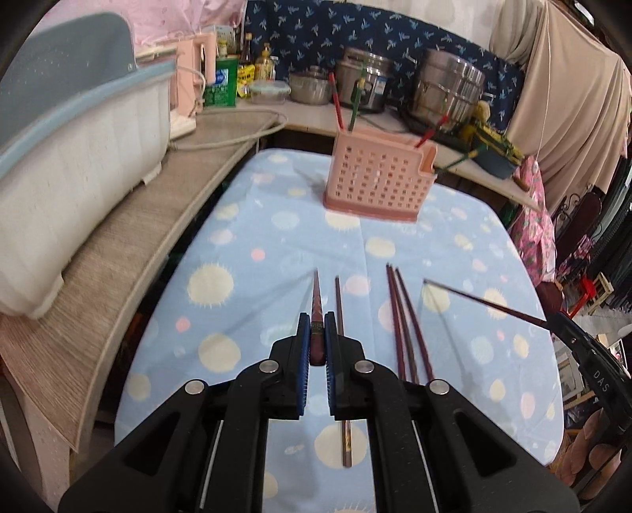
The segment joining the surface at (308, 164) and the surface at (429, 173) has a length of 0.274 m.
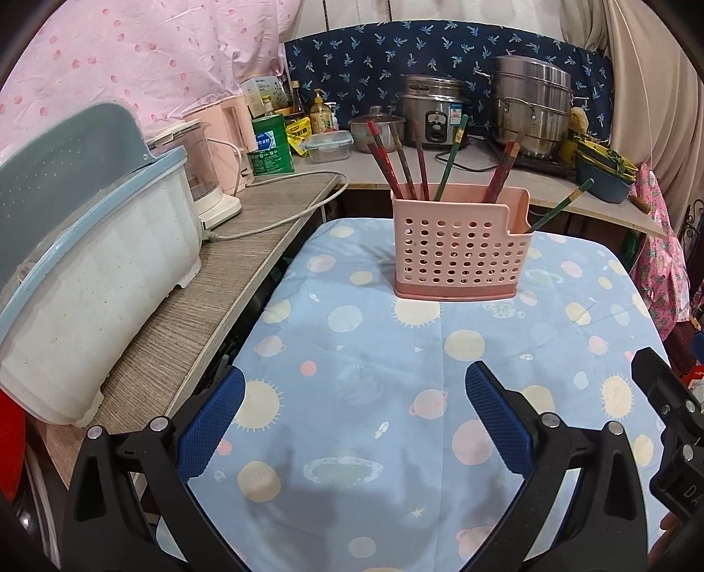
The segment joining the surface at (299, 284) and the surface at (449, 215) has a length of 0.250 m.
